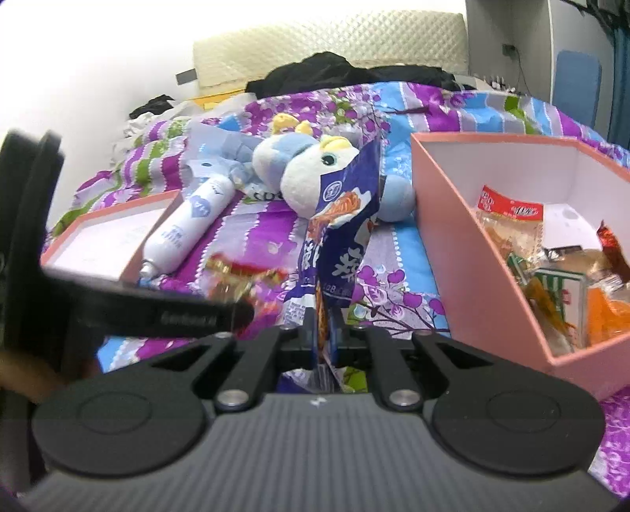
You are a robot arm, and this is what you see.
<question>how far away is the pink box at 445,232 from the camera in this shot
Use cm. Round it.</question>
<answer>Around 24 cm.</answer>
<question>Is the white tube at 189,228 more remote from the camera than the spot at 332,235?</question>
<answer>Yes.</answer>
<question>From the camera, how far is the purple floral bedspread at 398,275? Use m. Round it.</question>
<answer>Around 0.32 m.</answer>
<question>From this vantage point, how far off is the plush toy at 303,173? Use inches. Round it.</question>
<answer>Around 14 in.</answer>
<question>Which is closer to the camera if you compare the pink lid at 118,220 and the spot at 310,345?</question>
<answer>The spot at 310,345.</answer>
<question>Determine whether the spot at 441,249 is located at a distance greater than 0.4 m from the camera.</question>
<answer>No.</answer>
